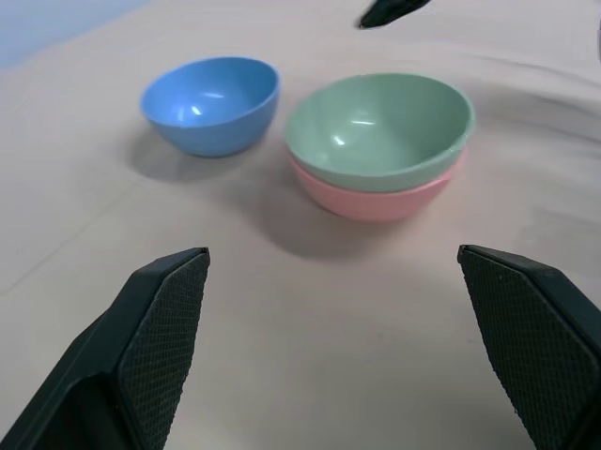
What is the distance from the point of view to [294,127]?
0.29m

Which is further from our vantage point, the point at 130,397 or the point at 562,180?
the point at 562,180

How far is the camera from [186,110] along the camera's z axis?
0.40m

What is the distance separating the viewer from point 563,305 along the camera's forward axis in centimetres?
6.5

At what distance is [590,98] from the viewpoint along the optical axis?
369mm

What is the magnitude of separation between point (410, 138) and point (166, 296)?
283 mm

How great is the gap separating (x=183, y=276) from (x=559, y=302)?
0.07m

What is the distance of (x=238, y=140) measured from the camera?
33.7 centimetres

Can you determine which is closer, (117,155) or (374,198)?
(374,198)

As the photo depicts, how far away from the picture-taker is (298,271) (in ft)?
0.87

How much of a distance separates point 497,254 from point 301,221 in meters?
0.21

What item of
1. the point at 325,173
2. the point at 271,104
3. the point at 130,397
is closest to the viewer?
the point at 130,397

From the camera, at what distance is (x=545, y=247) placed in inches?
10.12

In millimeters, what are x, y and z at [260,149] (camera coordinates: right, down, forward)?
(-39, -76, 365)

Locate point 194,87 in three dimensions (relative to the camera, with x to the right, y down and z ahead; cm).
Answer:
(-11.5, -15.2, 40.1)

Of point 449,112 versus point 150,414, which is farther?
point 449,112

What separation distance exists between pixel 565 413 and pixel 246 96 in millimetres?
389

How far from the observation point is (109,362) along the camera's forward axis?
57mm

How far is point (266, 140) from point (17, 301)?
9.84 inches

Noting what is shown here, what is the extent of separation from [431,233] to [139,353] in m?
0.25

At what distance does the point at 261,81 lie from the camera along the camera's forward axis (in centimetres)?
37.9

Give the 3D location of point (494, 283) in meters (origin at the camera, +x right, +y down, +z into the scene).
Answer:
(0.045, 0.013, 0.085)

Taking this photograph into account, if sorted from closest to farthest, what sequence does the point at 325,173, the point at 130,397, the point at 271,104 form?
the point at 130,397, the point at 325,173, the point at 271,104
